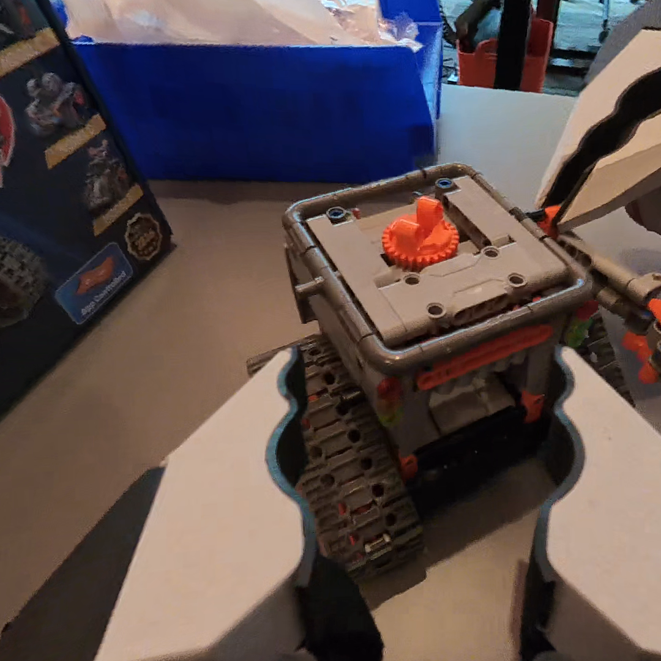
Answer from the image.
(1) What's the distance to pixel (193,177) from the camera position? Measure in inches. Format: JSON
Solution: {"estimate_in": 18.4}
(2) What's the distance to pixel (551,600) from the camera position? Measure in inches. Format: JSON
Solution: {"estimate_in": 2.4}
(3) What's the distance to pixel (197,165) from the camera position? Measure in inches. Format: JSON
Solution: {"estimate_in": 17.9}
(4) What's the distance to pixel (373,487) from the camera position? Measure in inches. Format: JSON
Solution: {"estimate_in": 7.6}
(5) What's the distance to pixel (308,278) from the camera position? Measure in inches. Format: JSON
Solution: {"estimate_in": 7.6}
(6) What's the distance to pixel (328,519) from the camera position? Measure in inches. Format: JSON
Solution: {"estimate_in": 7.3}
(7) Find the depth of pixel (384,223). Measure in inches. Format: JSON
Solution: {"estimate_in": 8.0}
